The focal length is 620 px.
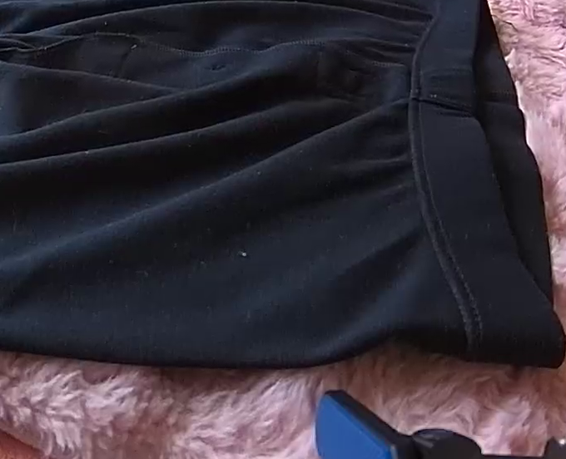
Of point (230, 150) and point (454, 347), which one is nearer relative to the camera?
point (454, 347)

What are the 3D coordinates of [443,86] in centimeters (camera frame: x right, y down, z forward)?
(9.2, -8.0, 33.8)

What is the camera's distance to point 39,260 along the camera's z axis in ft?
0.74

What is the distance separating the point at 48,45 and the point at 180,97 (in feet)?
0.35

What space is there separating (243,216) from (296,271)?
36 millimetres

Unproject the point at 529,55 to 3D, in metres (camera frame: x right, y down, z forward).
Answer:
(0.185, -0.126, 0.423)

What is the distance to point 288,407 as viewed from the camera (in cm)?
19.6

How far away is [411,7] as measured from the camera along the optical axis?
45.0 cm

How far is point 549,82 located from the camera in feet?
1.25

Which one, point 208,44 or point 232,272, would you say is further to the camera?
point 208,44

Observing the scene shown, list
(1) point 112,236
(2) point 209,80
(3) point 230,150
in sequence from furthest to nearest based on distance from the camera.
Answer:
(2) point 209,80 → (3) point 230,150 → (1) point 112,236

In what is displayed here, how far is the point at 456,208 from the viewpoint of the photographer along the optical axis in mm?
256

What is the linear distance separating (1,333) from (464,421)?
0.538 feet

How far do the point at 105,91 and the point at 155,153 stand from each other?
0.239ft

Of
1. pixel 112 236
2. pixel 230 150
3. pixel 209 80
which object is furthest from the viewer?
pixel 209 80

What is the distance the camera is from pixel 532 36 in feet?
1.47

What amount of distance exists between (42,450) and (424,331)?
0.447 ft

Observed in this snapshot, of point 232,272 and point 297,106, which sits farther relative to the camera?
point 297,106

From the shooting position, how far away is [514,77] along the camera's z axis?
385mm

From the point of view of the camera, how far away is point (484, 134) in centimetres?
31.2

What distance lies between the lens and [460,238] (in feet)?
0.79

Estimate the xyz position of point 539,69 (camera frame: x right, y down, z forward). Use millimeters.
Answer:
(178, -107, 391)

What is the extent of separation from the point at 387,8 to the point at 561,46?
0.14 meters
